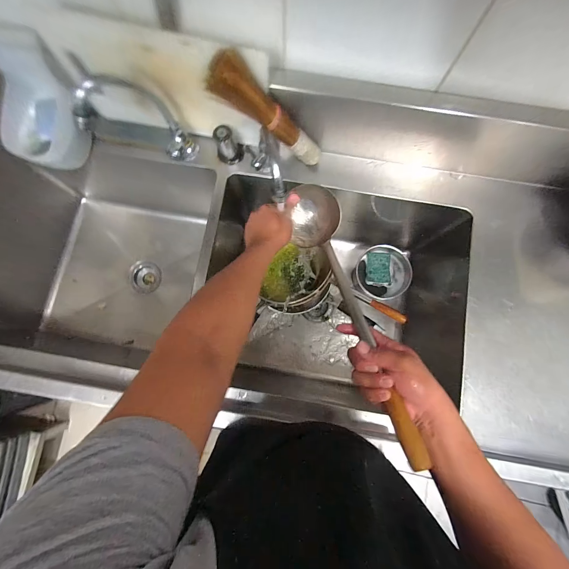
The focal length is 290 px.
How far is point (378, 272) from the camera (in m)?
0.93
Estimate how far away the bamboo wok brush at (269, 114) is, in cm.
57.9
